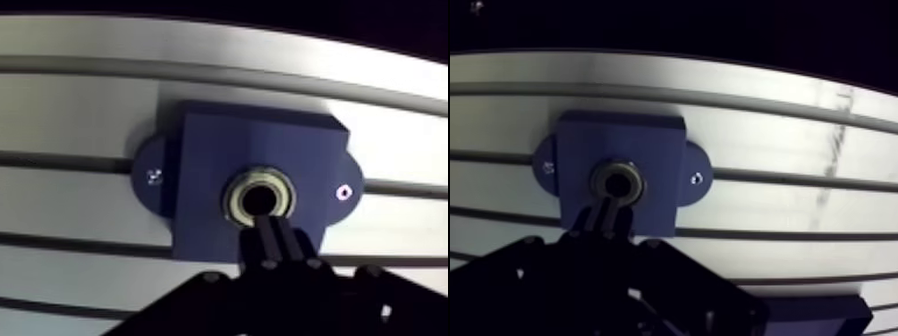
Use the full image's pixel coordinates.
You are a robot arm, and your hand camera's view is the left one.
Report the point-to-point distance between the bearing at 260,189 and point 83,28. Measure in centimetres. around 10.9 cm
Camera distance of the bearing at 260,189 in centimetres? around 20.3 cm
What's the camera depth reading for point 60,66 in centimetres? around 20.1 cm
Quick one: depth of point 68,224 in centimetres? around 23.0 cm
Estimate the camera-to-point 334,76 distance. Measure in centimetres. around 21.1 cm
